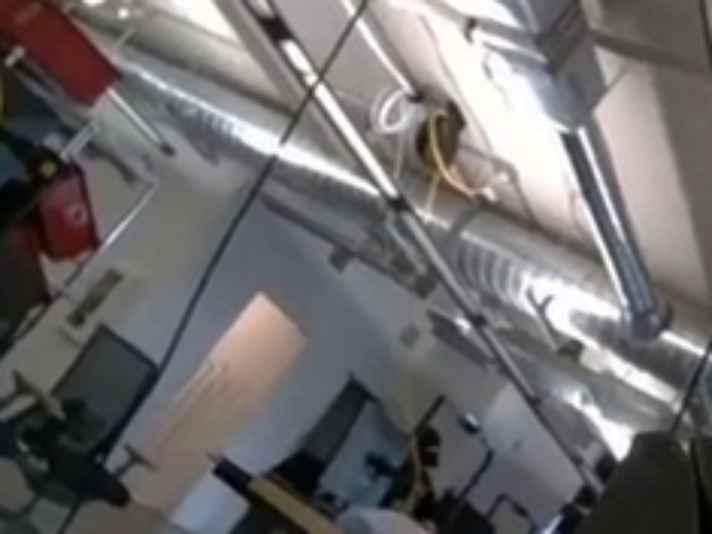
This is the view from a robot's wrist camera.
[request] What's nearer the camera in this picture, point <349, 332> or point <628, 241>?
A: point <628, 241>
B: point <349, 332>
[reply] A
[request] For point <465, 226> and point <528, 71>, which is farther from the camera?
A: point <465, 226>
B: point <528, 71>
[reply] A
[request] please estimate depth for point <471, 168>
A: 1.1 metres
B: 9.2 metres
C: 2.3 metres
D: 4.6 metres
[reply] D
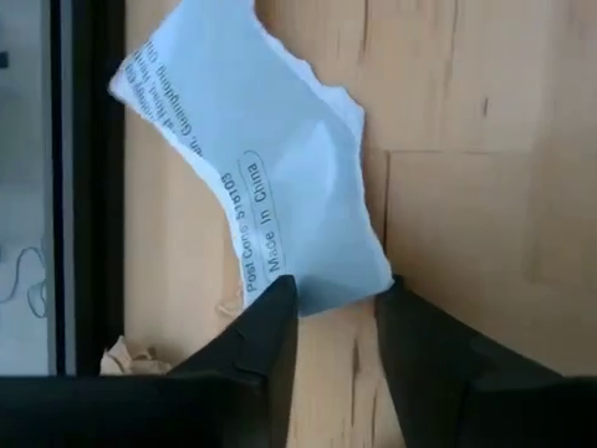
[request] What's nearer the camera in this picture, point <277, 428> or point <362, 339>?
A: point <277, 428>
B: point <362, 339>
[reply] A
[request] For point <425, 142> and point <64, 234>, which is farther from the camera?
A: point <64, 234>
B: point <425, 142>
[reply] A
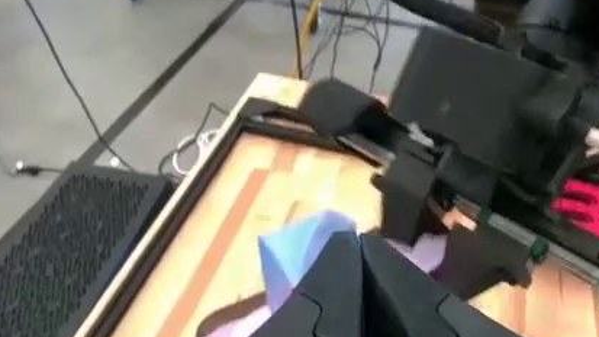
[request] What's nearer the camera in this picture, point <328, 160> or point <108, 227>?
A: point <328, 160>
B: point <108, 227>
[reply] A
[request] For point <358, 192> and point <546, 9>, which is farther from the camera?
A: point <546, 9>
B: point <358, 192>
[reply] B
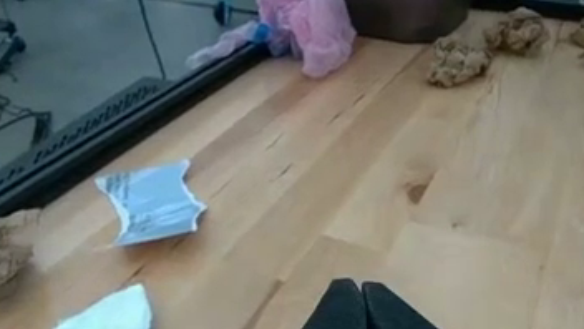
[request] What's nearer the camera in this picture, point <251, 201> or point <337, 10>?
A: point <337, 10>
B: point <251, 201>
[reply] B
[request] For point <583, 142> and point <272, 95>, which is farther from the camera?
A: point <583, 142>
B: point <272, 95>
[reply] B
